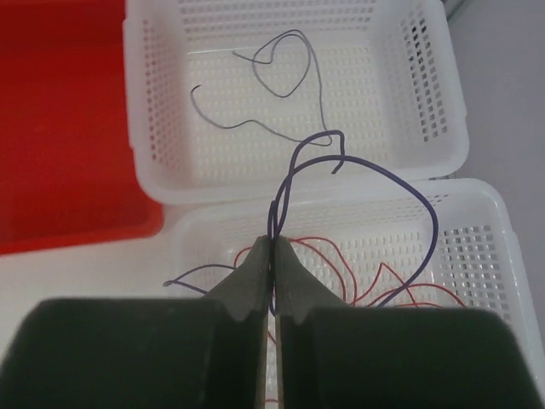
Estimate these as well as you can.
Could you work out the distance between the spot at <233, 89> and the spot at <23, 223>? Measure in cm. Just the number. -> 33.0
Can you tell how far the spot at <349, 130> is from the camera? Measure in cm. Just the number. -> 48.0
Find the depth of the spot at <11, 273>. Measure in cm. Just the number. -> 40.6
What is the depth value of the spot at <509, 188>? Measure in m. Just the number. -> 0.421
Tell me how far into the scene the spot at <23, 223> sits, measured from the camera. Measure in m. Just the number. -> 0.416
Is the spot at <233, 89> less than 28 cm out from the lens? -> no
